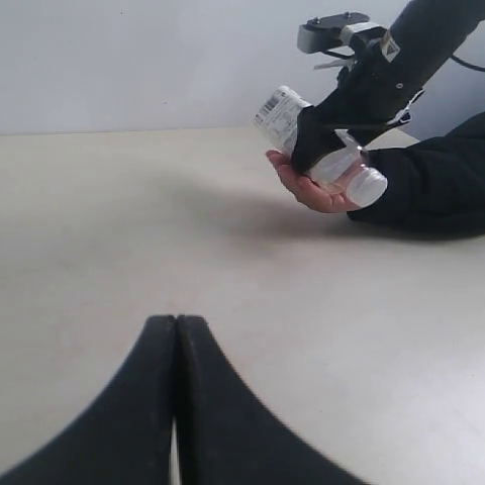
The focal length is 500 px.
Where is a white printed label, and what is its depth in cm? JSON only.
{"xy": [276, 118], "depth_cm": 54.4}
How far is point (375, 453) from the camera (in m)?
0.35
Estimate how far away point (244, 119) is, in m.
0.86
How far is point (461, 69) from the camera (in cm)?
106.5
